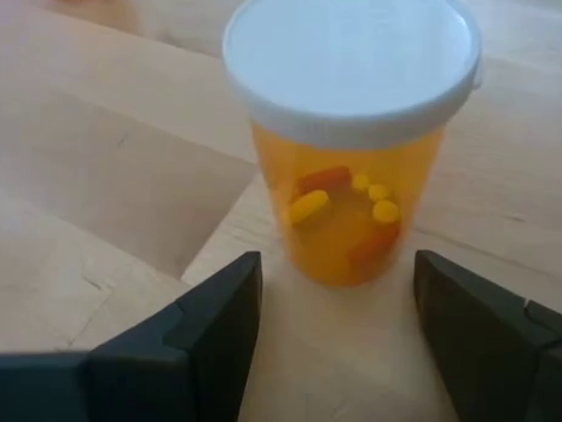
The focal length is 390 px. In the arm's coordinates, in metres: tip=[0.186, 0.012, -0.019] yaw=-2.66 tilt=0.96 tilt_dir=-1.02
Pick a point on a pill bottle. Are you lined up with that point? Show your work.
Pill bottle: at (352, 58)
Where the gripper would land if lowered vertically: (347, 270)
Gap right in the image ≈ 0.002 m
Gap up in the image ≈ 0.010 m
Image right, in the arm's axes = (cos(yaw), sin(yaw)) = (cos(-2.66), sin(-2.66)) = (-0.886, -0.463)
Image up, in the arm's axes = (-sin(yaw), cos(yaw)) = (0.463, -0.886)
Move = gap right × image right + gap up × image up = 0.002 × (-0.886, -0.463) + 0.010 × (0.463, -0.886) = (0.003, -0.010) m
New position = tip + move = (0.186, 0.012) + (0.003, -0.010) = (0.189, 0.002) m
Length of the move = √(0.003² + (-0.010)²) = 0.010 m
Lined up (within 0.02 m)? 0.010 < 0.02, so yes
